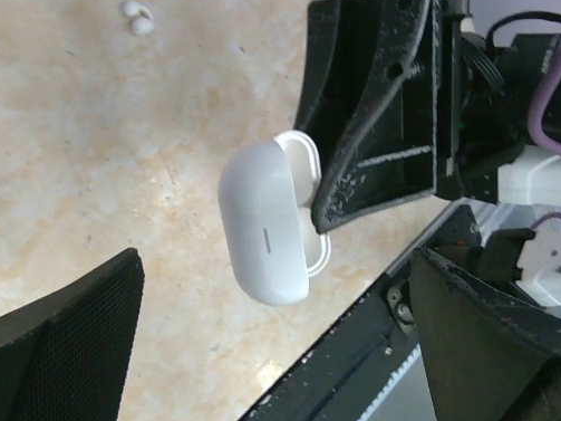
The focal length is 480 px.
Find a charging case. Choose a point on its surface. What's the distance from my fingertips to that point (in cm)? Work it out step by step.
Where the fingertips would meet: at (277, 261), depth ≈ 14.9 cm
Charging case: at (271, 176), depth ≈ 17.1 cm
Ahead = object depth - fingertip depth = 17.1 - 14.9 = 2.2 cm
Right of the fingertips ≈ -0.2 cm
Down from the fingertips ≈ -2.7 cm
Total distance = √(ahead² + right² + down²) = √(2.2² + (-0.2)² + (-2.7)²) = 3.5 cm
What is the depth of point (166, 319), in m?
0.42
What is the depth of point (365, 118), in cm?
21.2
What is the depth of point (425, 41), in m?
0.22
